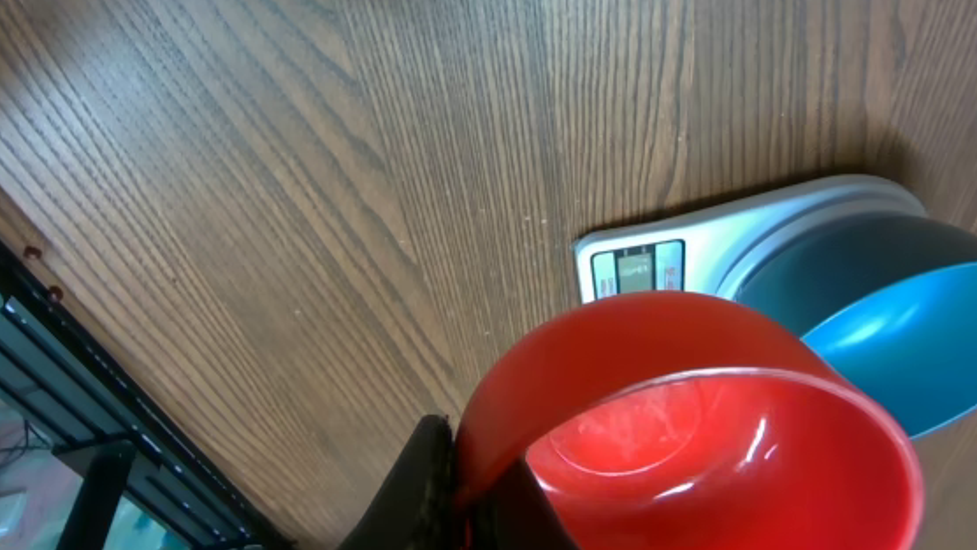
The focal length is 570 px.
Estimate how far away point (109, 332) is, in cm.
34.4
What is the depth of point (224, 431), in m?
0.420
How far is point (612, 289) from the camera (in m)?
0.358
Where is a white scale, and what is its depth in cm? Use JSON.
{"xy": [698, 252], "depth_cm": 33.9}
